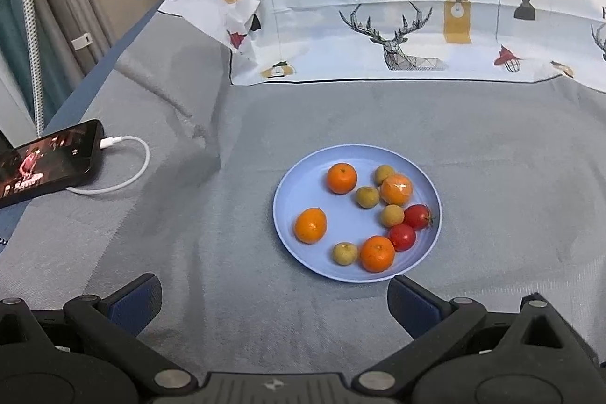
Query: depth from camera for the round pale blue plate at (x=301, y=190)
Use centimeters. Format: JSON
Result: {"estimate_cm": 41.3}
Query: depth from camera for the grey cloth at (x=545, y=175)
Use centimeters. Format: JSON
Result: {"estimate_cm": 37.8}
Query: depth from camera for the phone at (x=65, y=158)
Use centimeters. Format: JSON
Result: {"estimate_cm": 27.5}
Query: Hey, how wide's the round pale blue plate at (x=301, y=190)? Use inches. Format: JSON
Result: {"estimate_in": 7.4}
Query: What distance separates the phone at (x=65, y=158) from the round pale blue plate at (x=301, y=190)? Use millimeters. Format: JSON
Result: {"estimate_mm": 263}
